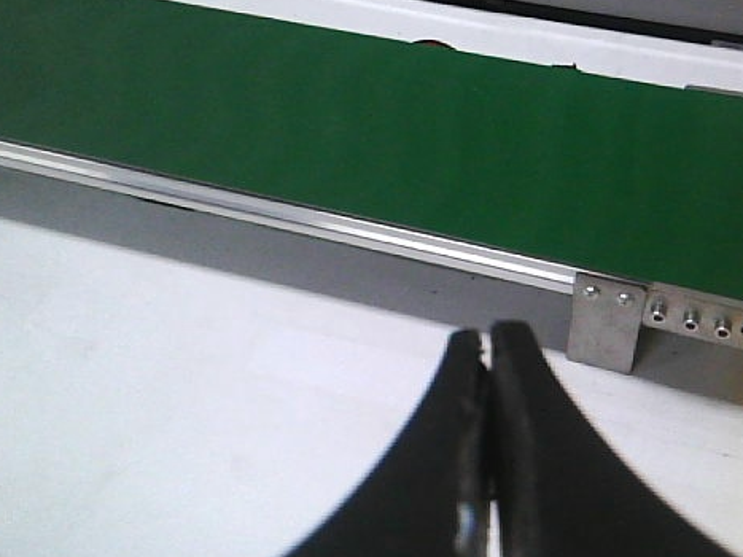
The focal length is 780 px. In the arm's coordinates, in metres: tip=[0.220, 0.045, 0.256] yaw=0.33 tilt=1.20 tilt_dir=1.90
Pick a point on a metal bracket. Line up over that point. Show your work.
Metal bracket: pixel (606, 319)
Going straight down, the gripper lands: below the picture
Offset right in the picture ≈ 0.050 m
Offset up in the picture ≈ 0.166 m
Picture right, in the arm's axes = (cos(yaw), sin(yaw)) = (cos(0.33), sin(0.33)) = (0.946, 0.324)
Picture up, in the arm's axes = (-sin(yaw), cos(yaw)) = (-0.324, 0.946)
Move = offset right * picture right + offset up * picture up = 0.050 * (0.946, 0.324) + 0.166 * (-0.324, 0.946) = (-0.006, 0.173) m
New position = tip + move = (0.220, 0.045) + (-0.006, 0.173) = (0.214, 0.218) m
Length of the move = sqrt((-0.006)^2 + 0.173^2) = 0.173 m
Already lined up (within 0.02 m)? 0.173 >= 0.02, so no
